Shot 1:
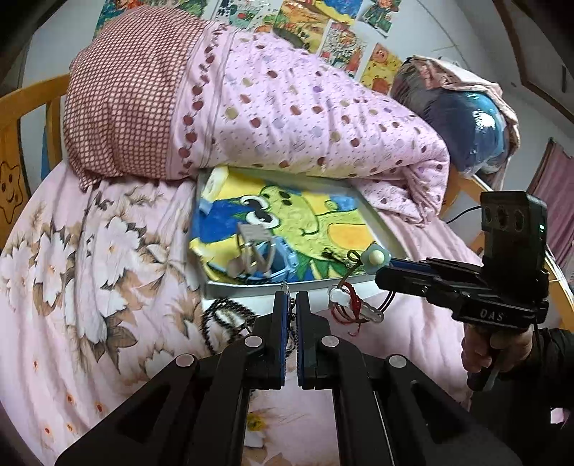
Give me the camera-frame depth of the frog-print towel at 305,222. Estimated at 38.6 cm.
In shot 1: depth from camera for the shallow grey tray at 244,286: 22.6 cm.
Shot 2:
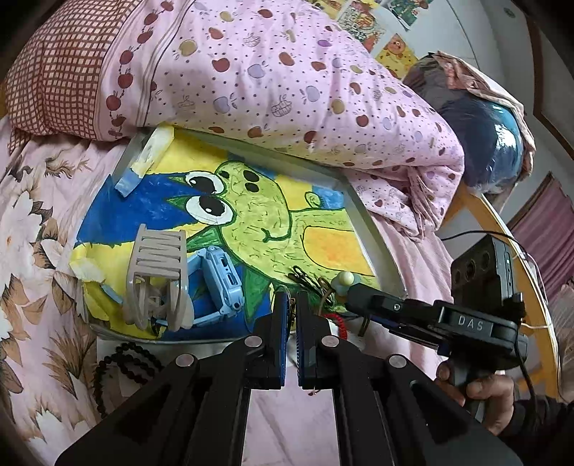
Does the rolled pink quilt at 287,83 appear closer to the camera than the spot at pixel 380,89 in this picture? yes
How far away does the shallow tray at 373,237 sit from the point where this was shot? Approximately 33.0 cm.
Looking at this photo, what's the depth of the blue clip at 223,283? Close to 14.2 cm.
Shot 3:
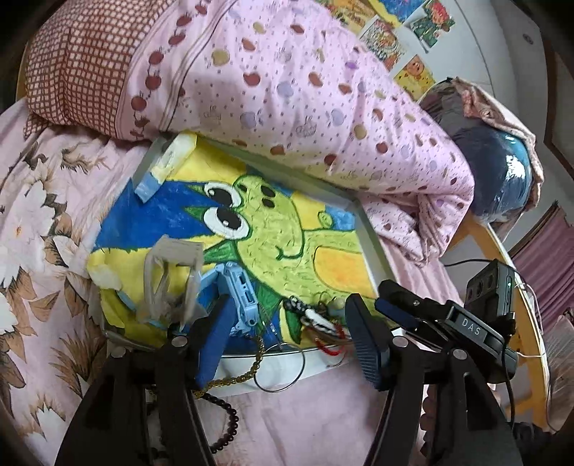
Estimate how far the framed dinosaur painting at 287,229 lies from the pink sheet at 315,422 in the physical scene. roughly 22.8 cm
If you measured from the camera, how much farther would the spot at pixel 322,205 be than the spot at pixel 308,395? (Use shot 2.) by 18.9 cm
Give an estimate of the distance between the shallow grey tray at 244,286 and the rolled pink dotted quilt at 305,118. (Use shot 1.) Straight line: 27.8 cm.
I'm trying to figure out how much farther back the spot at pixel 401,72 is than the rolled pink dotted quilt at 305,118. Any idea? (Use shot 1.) About 28.4 cm further away.
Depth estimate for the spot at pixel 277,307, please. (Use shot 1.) Approximately 10.2 cm.
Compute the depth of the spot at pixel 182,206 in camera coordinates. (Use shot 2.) 21.0 cm from the camera.
